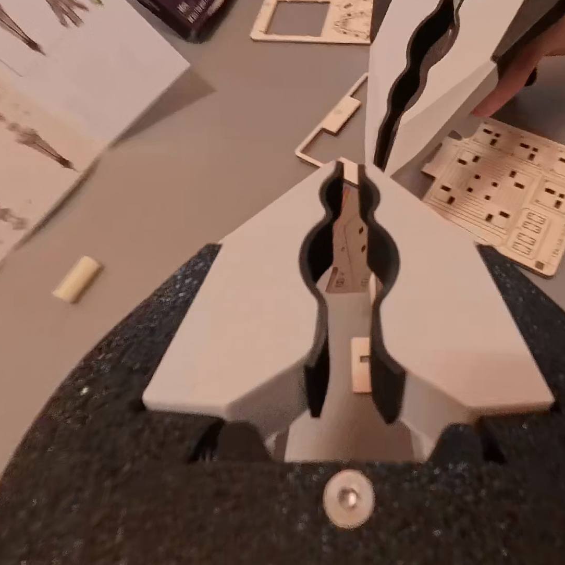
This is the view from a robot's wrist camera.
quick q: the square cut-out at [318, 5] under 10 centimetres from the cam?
no
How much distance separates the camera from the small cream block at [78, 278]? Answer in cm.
Somewhere near 26.0 centimetres.
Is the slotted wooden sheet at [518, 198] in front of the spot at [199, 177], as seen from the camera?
yes
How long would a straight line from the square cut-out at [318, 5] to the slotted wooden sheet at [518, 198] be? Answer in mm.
About 237 millimetres apart.
